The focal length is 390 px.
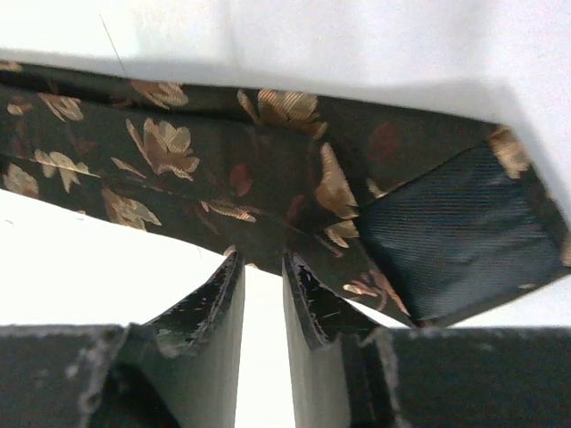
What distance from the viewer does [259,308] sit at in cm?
18.1

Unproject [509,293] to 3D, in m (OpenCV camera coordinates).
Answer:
(0.077, 0.027, 0.135)

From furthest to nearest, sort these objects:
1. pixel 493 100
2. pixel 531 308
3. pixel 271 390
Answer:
pixel 271 390 → pixel 531 308 → pixel 493 100

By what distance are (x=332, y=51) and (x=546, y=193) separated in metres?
0.08

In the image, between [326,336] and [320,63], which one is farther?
[320,63]

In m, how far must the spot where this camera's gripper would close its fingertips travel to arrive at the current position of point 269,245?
0.008

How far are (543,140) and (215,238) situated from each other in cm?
12.1

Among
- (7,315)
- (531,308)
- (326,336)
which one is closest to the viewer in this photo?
(326,336)

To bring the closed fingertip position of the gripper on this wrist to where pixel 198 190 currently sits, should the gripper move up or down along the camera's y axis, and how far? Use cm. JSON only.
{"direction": "up", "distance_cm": 2.7}

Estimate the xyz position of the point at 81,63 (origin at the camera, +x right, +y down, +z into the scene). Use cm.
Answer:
(-8.4, -6.2, 15.3)

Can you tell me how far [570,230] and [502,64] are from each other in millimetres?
58

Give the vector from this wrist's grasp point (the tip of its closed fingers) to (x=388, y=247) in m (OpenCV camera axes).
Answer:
(0.046, -0.006, -0.011)

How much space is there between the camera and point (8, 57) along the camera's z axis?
16.2 centimetres

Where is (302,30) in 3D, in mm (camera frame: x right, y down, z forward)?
(5, -60, 125)

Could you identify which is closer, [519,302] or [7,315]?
[519,302]

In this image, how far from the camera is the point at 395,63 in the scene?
0.12m

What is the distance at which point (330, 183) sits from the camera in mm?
132

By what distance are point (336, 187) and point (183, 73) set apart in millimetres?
72

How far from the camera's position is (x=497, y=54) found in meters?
0.11

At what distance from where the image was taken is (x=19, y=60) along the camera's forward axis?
0.16 m

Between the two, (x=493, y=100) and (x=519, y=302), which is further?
(x=519, y=302)

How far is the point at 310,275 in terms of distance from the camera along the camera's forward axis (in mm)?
116

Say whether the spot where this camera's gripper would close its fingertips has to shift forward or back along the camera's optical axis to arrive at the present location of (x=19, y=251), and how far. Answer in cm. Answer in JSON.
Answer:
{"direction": "forward", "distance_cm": 6.9}

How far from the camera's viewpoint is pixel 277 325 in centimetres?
18.2

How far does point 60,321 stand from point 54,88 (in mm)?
153

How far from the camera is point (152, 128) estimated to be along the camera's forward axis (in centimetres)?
14.5

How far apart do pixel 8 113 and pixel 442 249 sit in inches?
7.38
